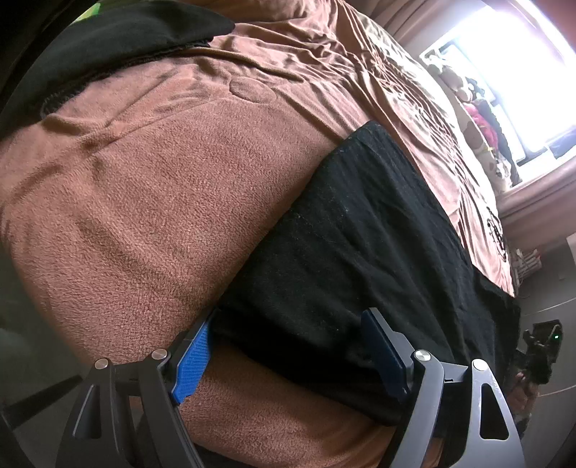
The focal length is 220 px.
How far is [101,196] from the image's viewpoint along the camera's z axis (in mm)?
91

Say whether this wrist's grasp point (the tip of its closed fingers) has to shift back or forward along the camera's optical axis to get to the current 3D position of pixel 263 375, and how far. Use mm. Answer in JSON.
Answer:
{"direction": "back", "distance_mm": 25}

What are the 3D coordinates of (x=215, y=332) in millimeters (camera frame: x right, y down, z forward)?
(-34, 39, 97)

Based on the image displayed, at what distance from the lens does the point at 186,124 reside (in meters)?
0.136

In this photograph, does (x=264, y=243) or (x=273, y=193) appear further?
(x=273, y=193)

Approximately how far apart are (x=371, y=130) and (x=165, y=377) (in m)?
0.277

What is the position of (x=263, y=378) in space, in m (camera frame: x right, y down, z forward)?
(-0.013, 0.069, 0.105)

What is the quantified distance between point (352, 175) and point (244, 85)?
150mm

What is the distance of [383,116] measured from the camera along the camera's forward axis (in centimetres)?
30.3

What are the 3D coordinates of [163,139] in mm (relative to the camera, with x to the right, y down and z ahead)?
(-86, -77, 122)

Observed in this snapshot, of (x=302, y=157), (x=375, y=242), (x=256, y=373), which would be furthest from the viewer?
(x=302, y=157)

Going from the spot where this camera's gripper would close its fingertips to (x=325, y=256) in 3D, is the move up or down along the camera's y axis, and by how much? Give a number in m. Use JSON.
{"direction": "up", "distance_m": 0.031}

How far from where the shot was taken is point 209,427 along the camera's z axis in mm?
82

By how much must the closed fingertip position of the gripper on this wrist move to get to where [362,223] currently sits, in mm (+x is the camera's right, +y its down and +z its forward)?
(54, -54, 21)

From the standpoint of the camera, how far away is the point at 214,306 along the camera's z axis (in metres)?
0.106

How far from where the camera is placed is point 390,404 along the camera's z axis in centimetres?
11.3

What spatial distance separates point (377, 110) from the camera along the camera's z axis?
306 mm

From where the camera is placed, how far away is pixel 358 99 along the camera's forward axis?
12.08 inches

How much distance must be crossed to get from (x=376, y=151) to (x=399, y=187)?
0.043 meters

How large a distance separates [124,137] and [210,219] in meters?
0.090

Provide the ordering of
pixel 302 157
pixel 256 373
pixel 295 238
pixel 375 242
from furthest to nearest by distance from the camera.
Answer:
1. pixel 302 157
2. pixel 375 242
3. pixel 295 238
4. pixel 256 373

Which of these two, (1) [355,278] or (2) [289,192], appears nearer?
(1) [355,278]

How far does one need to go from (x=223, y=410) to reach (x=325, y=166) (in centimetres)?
17.3

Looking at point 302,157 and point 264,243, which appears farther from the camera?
point 302,157

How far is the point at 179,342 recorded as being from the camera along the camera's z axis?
78 mm

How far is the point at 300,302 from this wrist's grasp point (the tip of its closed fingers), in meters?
0.022

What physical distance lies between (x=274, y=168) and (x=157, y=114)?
10.6 centimetres
